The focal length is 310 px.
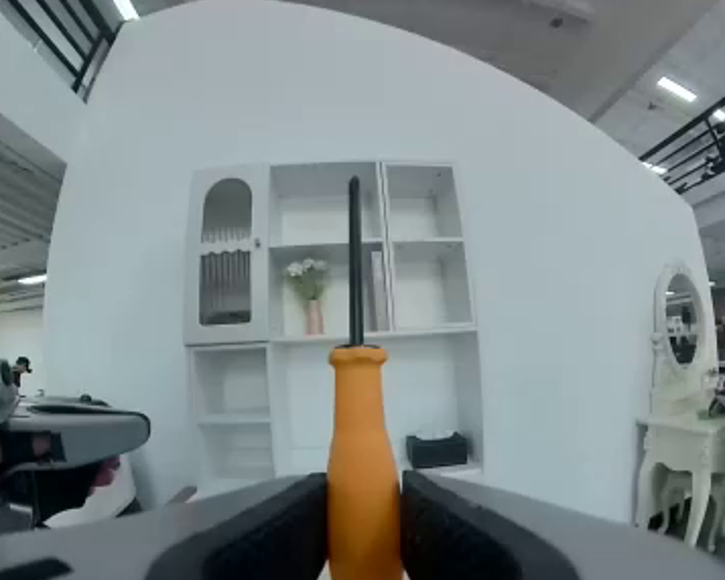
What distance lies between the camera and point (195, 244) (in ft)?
3.254

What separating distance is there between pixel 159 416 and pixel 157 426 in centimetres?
4.7

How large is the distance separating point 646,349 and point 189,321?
2.133 metres

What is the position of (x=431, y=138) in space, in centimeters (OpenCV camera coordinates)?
(32.7, -73.4, 140.8)

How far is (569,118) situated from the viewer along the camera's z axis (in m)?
1.547

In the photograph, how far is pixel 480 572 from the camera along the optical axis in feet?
0.173

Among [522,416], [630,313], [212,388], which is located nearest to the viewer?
[212,388]

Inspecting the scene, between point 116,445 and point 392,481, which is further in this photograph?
point 116,445

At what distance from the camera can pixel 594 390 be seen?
1.198 meters

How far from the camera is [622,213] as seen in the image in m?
1.426

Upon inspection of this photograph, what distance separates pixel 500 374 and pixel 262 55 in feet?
6.715

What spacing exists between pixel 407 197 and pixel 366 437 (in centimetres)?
133.5

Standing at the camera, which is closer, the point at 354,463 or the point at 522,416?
the point at 354,463

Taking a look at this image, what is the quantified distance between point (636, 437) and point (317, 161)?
2.010 metres

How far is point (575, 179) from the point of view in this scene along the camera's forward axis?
143.6cm

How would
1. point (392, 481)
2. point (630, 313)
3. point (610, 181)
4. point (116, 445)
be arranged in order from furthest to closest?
point (610, 181) > point (630, 313) > point (116, 445) > point (392, 481)

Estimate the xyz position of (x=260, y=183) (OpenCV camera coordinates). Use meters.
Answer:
(-0.357, -0.383, 1.049)

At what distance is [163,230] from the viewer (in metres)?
1.252

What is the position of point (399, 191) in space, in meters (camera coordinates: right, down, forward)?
(0.153, -0.419, 1.281)

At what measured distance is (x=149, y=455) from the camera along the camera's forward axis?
1040 mm

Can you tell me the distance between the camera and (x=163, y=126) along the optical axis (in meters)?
1.375

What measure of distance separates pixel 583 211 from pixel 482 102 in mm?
790

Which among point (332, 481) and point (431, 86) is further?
point (431, 86)
